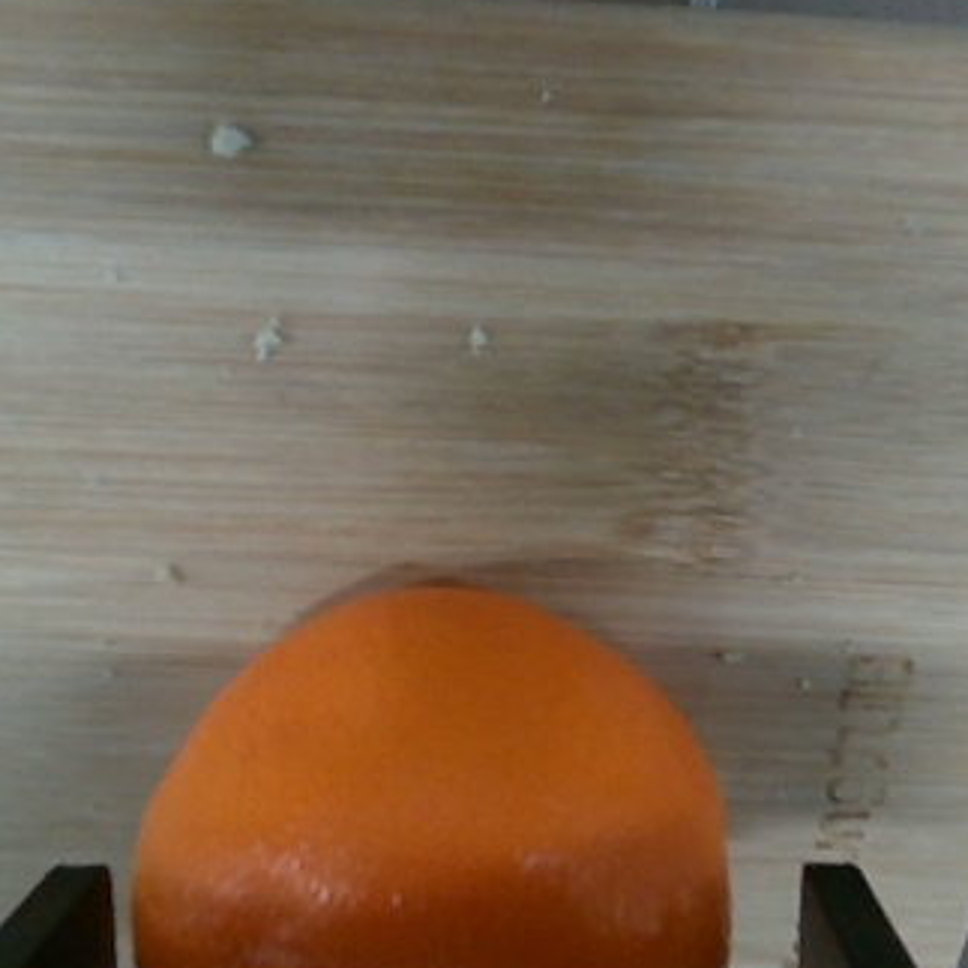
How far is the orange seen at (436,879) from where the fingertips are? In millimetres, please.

48

